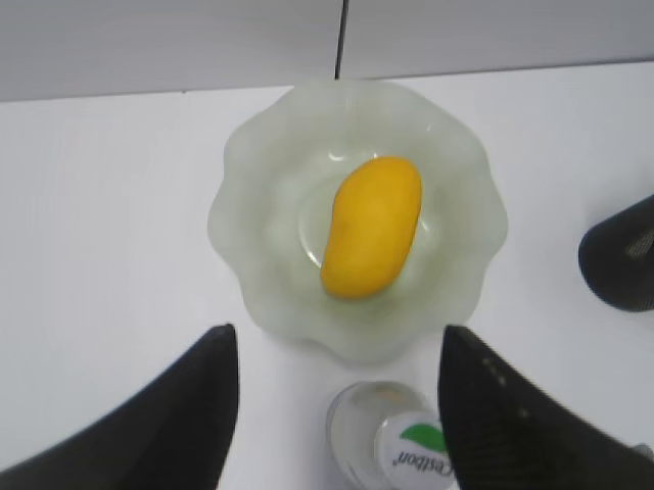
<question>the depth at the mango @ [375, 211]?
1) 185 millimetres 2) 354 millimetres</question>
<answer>2</answer>
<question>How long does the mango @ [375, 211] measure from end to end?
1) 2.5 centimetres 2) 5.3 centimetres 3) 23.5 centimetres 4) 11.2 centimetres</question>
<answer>4</answer>
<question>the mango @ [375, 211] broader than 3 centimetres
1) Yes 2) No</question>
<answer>1</answer>
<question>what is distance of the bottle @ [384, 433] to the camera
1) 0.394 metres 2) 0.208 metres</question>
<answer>2</answer>
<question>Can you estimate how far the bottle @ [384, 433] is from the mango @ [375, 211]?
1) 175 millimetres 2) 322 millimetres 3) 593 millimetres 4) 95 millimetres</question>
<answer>1</answer>
